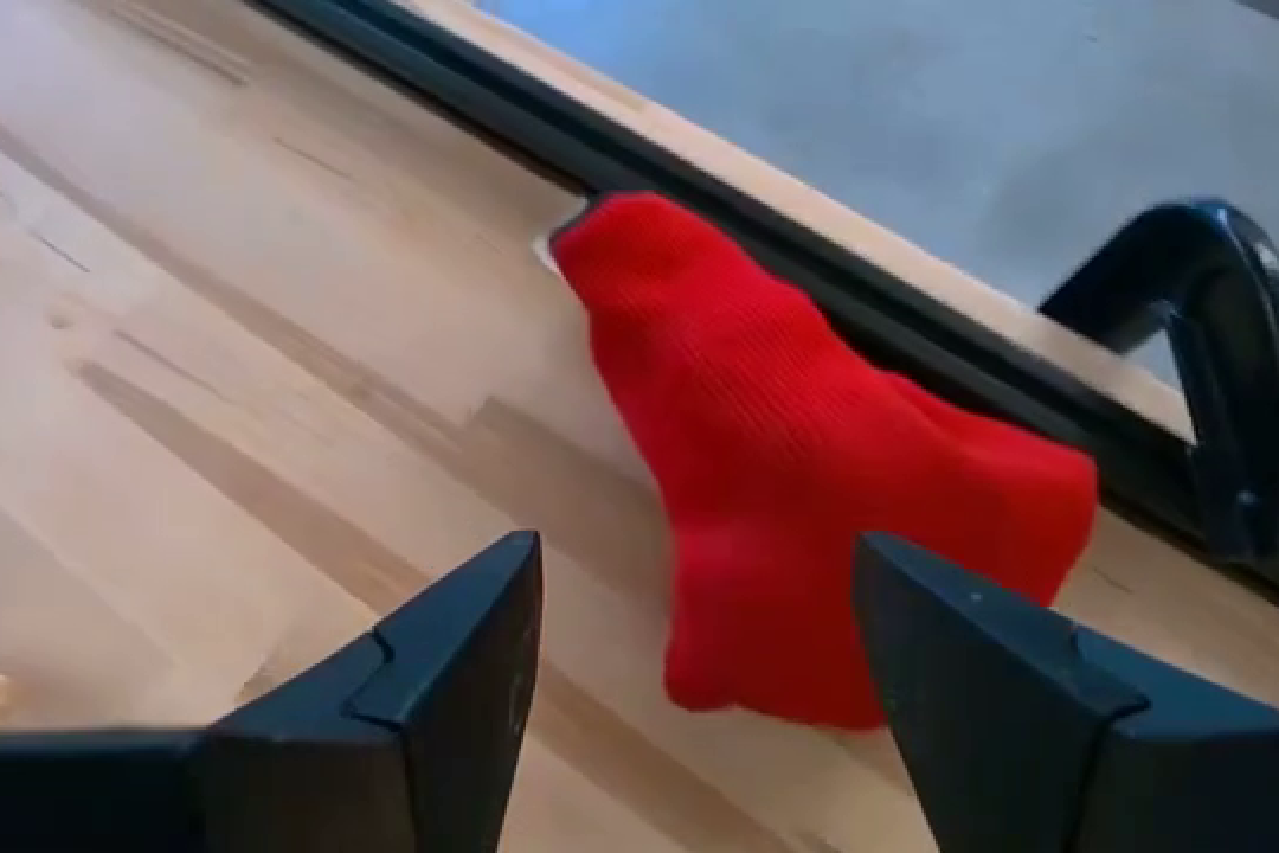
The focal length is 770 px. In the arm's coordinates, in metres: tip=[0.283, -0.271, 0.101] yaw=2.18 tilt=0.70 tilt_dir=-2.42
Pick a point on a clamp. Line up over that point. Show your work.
Clamp: at (1204, 309)
Where the gripper would land: (714, 606)
Offset right in the picture ≈ 0.128 m
Offset up in the picture ≈ 0.074 m
Picture right, in the arm's axes = (cos(yaw), sin(yaw)) = (cos(2.18), sin(2.18)) = (-0.572, 0.820)
Picture up, in the arm's axes = (-sin(yaw), cos(yaw)) = (-0.820, -0.572)
Move = offset right × picture right + offset up × picture up = 0.128 × (-0.572, 0.820) + 0.074 × (-0.820, -0.572) = (-0.134, 0.063) m
Target = tip + move = (0.283, -0.271) + (-0.134, 0.063) = (0.149, -0.208) m
Distance to move = √((-0.134)² + 0.063²) = 0.148 m
Lined up before moving (within 0.02 m)? 0.148 ≥ 0.02, so no
